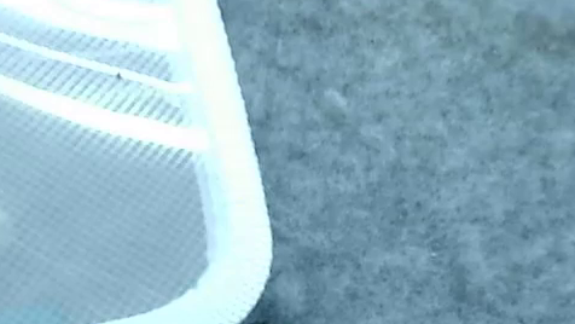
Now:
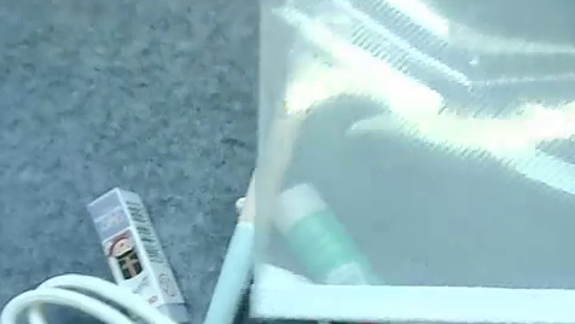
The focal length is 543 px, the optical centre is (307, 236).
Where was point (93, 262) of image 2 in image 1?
out of view
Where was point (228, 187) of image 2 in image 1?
out of view
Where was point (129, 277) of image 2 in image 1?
out of view
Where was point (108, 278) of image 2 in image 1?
out of view
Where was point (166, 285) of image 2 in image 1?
out of view
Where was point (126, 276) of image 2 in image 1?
out of view
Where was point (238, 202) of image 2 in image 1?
out of view
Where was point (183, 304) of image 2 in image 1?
out of view
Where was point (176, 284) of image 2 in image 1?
out of view
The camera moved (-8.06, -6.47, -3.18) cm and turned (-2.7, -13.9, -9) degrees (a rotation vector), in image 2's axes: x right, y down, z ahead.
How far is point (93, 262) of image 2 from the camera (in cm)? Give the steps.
In image 1: out of view, so can't triangulate
Depth ≈ 23.1 cm
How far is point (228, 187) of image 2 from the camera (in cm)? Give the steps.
In image 1: out of view, so can't triangulate
Depth ≈ 21.9 cm
